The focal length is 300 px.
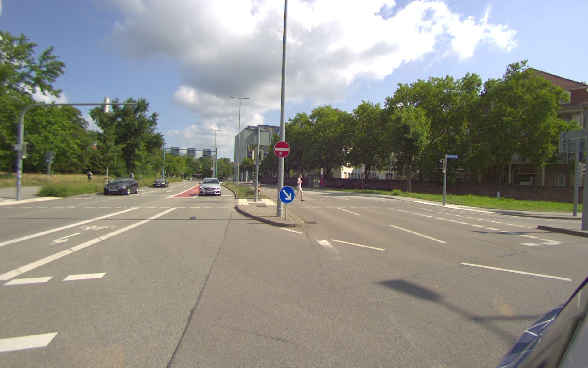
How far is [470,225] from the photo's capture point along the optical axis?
10261mm

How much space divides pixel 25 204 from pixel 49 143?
58.3 feet

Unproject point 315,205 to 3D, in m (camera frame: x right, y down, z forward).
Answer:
(1.42, 1.36, 17.17)

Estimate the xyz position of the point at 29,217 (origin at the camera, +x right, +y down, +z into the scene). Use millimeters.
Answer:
(-9273, 1267, 10823)

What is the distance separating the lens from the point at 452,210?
16990mm

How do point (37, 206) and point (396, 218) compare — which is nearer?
point (396, 218)

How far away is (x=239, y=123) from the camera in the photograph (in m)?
42.0

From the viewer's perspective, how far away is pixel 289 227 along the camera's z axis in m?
9.49

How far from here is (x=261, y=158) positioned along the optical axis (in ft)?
62.7

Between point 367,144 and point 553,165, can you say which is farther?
point 367,144

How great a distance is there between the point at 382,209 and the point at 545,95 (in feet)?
127

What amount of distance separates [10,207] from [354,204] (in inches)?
689

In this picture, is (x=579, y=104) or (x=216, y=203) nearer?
(x=216, y=203)

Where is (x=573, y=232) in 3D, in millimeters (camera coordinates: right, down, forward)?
(8517, 1509, 9124)

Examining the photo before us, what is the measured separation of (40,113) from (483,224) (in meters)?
36.7

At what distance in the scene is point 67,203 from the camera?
54.5 feet

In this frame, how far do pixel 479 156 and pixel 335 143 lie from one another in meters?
24.6

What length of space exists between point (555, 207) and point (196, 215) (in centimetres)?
2508

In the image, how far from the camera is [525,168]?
53.6 meters

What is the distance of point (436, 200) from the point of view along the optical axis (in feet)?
82.4

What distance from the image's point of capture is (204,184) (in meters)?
25.1

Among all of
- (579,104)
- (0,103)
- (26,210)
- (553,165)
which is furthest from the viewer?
(579,104)

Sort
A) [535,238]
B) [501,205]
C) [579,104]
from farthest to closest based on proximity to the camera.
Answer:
[579,104]
[501,205]
[535,238]
